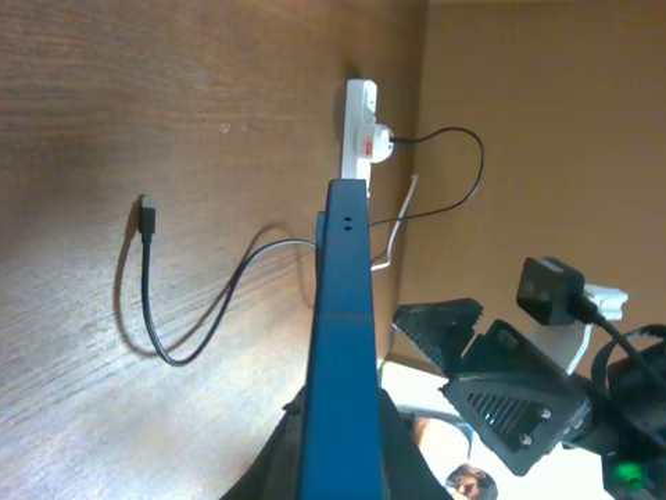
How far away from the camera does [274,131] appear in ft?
1.50

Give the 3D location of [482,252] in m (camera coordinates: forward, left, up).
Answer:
(0.963, -0.324, -0.004)

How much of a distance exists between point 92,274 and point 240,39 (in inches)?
8.95

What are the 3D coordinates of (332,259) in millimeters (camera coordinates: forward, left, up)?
(106, 0, -2)

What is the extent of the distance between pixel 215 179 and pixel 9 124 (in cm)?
16.7

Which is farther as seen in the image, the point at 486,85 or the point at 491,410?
the point at 486,85

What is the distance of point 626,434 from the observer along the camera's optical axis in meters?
0.33

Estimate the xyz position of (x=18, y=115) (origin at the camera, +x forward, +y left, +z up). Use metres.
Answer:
(0.236, 0.160, 0.068)

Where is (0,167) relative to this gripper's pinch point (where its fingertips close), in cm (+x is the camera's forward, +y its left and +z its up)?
(13.7, 17.0, 7.5)

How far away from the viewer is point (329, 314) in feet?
0.30

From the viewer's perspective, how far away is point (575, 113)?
82.2 cm

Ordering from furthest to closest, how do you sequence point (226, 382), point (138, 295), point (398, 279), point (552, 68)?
point (398, 279)
point (552, 68)
point (226, 382)
point (138, 295)

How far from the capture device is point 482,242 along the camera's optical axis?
95.8 cm

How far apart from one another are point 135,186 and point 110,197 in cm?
2.1

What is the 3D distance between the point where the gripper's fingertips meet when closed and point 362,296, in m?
0.02

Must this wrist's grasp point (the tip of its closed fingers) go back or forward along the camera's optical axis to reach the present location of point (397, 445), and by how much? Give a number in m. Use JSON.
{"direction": "back", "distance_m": 0.027}

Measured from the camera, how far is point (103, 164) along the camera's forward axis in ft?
0.94

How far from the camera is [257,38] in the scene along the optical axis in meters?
0.41

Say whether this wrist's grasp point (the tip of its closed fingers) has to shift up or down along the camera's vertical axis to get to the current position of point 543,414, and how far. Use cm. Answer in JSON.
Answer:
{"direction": "down", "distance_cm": 6.6}

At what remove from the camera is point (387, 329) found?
105.6 centimetres

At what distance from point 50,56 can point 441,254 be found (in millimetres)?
868

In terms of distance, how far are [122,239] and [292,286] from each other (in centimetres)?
26.4

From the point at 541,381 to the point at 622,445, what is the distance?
0.14 m

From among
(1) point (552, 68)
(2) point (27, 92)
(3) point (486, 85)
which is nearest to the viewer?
(2) point (27, 92)

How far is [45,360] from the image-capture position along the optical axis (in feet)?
0.89

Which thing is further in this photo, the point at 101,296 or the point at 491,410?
the point at 101,296

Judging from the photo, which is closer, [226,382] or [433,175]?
[226,382]
